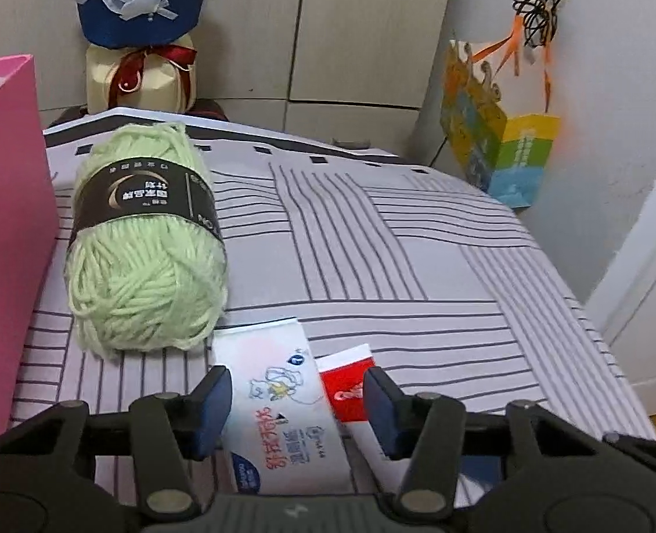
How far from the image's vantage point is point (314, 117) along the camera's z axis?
3.178 ft

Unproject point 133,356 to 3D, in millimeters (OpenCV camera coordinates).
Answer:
(-91, 42, 185)

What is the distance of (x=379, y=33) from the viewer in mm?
868

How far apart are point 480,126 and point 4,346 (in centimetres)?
67.9

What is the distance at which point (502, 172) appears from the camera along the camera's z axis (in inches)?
25.19

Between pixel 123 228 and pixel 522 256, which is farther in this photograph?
pixel 522 256

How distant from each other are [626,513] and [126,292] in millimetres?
161

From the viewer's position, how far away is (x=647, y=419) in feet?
0.707

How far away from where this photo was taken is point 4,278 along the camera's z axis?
0.148m

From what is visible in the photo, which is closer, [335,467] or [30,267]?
[335,467]

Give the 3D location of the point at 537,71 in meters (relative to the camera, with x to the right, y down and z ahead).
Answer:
(0.349, -0.317, 0.599)

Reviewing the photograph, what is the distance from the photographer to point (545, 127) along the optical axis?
577mm

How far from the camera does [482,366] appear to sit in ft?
0.736

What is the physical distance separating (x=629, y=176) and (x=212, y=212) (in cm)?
57.0

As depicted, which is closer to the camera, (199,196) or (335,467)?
(335,467)

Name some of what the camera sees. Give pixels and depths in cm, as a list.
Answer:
- tissue pack (283, 428): 15.5 cm
- green yarn skein (147, 242): 15.6 cm
- striped counter (405, 277): 26.5 cm

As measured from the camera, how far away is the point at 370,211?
1.049 ft

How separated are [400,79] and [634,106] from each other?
605mm
